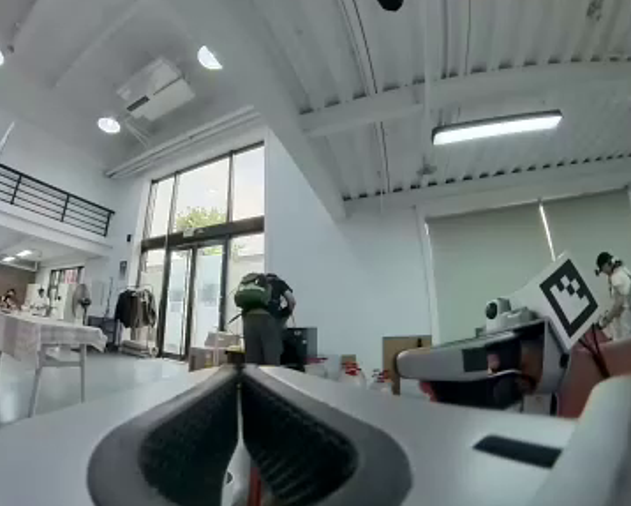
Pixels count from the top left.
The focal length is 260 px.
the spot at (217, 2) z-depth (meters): 0.97
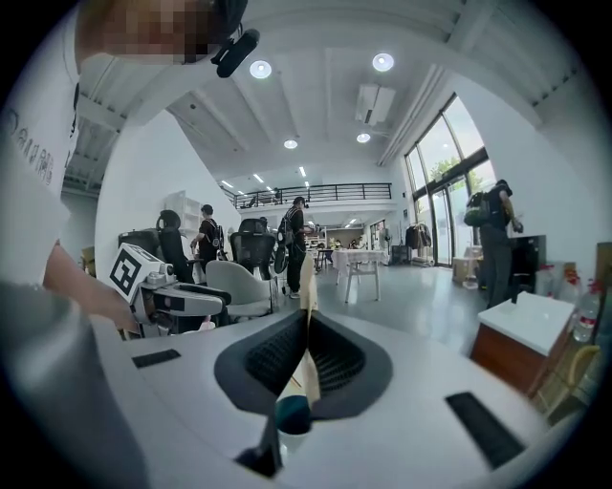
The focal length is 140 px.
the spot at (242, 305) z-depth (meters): 0.83
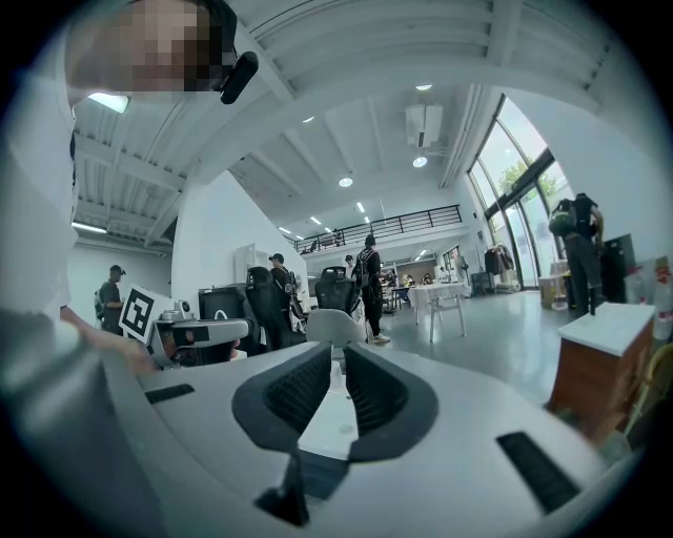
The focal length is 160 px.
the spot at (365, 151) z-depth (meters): 5.16
